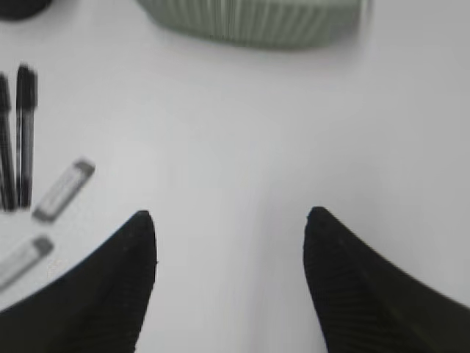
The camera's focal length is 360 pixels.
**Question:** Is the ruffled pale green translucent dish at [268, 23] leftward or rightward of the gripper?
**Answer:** right

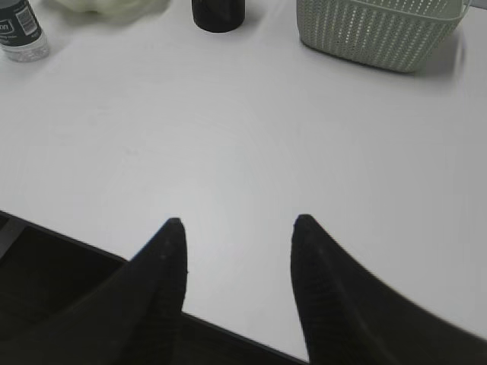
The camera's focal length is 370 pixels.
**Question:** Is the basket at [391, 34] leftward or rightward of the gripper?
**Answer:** right

